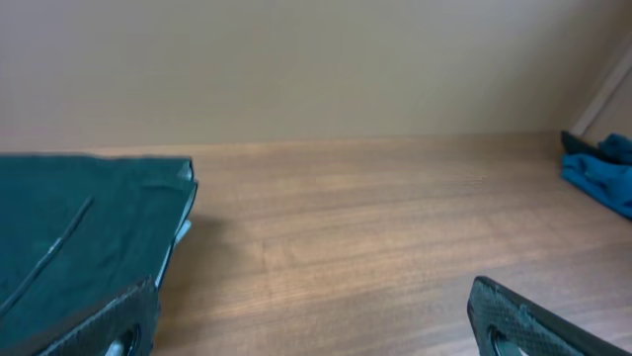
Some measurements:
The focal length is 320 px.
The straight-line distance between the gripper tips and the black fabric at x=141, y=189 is 29 cm.
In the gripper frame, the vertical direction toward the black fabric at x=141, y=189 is down.
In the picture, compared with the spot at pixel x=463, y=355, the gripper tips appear higher.
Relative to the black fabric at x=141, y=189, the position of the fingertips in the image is lower.
